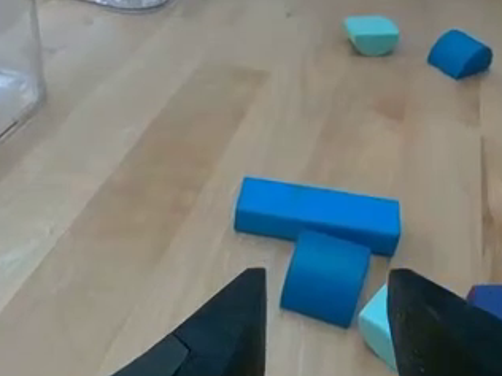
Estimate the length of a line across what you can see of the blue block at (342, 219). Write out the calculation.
Real size ≈ 7.3 cm
Edges: (238, 203), (399, 229)
Apparent size = √((399 − 238)² + (229 − 203)²) = 163 px
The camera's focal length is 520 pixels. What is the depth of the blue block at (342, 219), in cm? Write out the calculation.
Distance = focal length × real size ÷ apparent size = 520 × 7.3 ÷ 163 = 23.3 cm
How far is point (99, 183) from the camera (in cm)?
25.6
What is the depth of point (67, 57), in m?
0.34
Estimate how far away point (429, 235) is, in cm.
24.9
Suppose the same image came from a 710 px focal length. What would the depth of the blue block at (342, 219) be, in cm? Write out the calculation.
Distance = focal length × real size ÷ apparent size = 710 × 7.3 ÷ 163 = 31.8 cm
